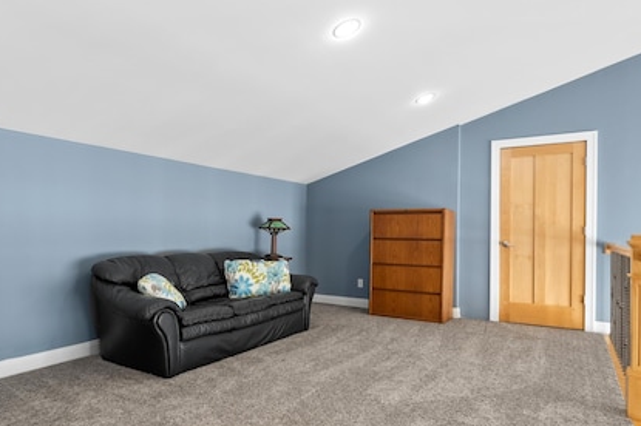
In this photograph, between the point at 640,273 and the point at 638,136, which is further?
the point at 638,136

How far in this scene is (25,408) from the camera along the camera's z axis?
7.87ft

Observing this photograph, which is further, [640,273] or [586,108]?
[586,108]

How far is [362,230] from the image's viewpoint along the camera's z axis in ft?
20.6

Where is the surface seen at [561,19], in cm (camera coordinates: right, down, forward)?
(180, -147, 390)

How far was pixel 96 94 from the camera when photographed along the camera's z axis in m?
3.03

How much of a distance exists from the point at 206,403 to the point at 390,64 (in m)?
2.88

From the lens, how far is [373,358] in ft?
12.3

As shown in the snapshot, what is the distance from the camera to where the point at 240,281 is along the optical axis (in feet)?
14.1

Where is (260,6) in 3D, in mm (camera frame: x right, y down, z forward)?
(-363, -1189, 2728)

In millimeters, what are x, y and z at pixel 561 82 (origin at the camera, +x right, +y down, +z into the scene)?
(2461, -1346, 5294)

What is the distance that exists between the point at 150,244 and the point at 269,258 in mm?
1621

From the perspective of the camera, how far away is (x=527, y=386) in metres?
3.24

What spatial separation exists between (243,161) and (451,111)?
7.62 ft

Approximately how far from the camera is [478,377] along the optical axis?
339 cm

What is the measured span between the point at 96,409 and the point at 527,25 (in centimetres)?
403

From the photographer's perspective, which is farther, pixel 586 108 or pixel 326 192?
pixel 326 192

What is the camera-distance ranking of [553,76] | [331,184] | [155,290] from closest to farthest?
[155,290]
[553,76]
[331,184]

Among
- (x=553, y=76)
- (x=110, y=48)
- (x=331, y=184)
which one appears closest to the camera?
(x=110, y=48)

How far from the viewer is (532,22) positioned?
382 cm

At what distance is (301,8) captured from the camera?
9.32ft

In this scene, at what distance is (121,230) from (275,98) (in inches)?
68.9

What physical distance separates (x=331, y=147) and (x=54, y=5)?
361 cm
